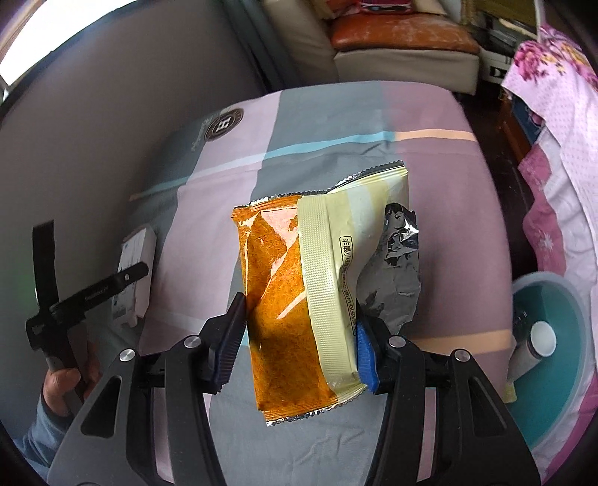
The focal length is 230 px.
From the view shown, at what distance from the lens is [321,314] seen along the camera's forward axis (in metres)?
0.090

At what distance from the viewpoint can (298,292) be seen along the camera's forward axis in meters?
0.102

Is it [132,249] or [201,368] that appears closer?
[201,368]

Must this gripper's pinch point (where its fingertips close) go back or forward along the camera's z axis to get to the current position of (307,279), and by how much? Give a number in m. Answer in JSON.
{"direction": "back", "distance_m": 0.037}

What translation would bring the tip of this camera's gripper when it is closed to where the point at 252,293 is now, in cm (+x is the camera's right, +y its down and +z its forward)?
(-2.3, -1.0, -1.6)

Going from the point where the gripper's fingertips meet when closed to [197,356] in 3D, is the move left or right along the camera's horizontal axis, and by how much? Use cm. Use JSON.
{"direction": "left", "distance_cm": 3.5}

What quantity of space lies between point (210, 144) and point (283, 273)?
327 millimetres

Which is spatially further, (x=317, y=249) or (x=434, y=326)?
(x=434, y=326)

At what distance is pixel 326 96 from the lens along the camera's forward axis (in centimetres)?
28.5

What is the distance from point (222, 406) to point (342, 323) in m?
0.166

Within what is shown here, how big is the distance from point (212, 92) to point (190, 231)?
2.248ft

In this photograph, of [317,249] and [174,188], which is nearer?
[317,249]

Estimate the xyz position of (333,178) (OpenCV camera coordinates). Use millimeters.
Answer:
(38, -63, 222)

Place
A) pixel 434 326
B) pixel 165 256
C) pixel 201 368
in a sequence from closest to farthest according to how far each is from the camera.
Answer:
pixel 201 368
pixel 434 326
pixel 165 256

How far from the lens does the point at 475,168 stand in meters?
0.169

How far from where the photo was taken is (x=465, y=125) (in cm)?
19.3

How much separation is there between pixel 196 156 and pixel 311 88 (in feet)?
0.718

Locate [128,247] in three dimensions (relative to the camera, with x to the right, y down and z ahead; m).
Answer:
(-0.245, 0.008, 0.272)

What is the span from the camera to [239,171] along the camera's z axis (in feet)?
0.916

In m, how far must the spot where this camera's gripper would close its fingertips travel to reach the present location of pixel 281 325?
0.028

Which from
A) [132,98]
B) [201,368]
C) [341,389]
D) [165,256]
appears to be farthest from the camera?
[132,98]

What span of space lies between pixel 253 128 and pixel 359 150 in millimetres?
174

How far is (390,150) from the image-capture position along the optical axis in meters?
0.211

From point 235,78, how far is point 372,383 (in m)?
1.057

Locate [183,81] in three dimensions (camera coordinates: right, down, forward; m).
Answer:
(-0.359, -0.515, 0.541)

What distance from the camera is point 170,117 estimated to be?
1.746 feet

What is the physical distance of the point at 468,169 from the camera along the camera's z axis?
172 mm
